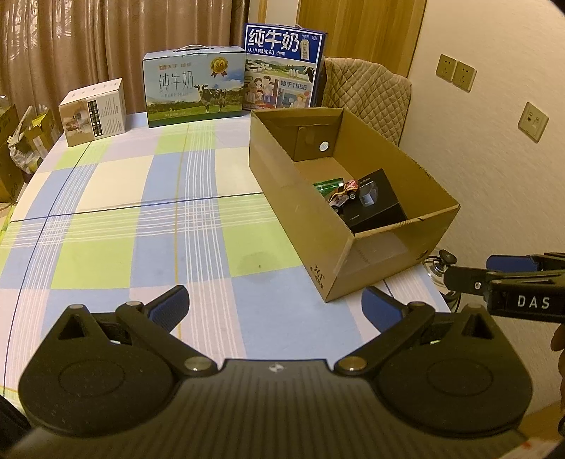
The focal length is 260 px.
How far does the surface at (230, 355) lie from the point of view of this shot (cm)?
Roughly 27.8 cm
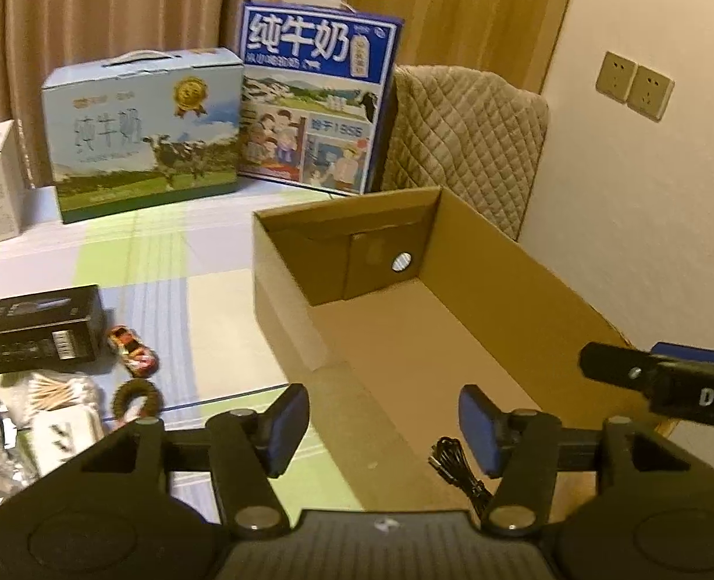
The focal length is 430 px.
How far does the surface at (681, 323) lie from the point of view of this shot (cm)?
Roughly 64.6 cm
